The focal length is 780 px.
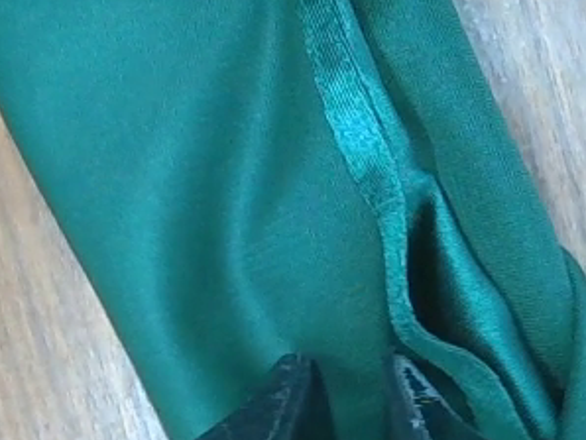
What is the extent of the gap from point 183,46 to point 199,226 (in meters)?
0.034

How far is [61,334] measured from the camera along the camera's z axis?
0.171 metres

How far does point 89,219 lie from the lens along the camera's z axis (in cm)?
15.1

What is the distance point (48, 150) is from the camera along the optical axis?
0.506ft

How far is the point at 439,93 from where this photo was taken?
0.144m

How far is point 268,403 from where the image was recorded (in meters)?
0.112

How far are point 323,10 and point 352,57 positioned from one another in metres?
0.011

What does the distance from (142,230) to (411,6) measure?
0.214ft

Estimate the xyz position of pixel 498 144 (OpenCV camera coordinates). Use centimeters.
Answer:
(3.8, -1.4, 14.3)

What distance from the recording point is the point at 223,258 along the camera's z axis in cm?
14.7

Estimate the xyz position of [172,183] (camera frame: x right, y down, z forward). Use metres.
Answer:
(-0.022, -0.007, 0.147)

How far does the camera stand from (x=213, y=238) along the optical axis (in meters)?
0.147

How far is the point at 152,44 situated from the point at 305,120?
0.107 ft

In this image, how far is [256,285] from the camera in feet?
0.479
